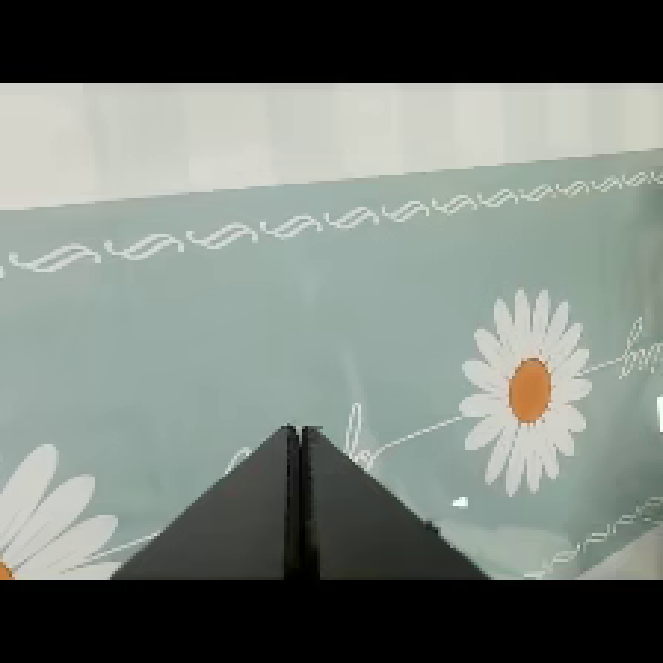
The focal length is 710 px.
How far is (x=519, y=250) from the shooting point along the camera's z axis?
0.403m

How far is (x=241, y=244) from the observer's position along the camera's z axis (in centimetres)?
30.1

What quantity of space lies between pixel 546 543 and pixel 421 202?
0.223 m

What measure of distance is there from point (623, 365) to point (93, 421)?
349mm

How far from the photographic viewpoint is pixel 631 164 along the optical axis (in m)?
0.459

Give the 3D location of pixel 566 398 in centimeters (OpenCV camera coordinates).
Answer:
(15.7, 3.4, 43.5)

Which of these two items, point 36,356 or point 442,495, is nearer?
point 36,356

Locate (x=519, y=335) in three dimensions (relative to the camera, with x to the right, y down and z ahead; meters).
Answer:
(0.120, -0.004, 0.407)

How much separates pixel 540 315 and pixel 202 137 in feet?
0.753

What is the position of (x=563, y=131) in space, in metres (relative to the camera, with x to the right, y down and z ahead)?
(0.150, -0.125, 0.418)

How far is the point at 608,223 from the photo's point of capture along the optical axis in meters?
0.449

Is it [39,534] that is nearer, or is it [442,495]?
[39,534]

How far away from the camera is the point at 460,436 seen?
38.3 cm

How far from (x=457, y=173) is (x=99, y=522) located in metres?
0.244

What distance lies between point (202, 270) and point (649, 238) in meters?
0.331

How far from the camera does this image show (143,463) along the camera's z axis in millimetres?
281

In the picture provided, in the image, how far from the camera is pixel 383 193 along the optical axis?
34.3 centimetres

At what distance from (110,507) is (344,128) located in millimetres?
195

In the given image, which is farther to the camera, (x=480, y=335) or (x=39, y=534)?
(x=480, y=335)

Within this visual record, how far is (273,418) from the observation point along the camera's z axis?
315 mm

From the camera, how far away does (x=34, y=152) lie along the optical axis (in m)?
0.251
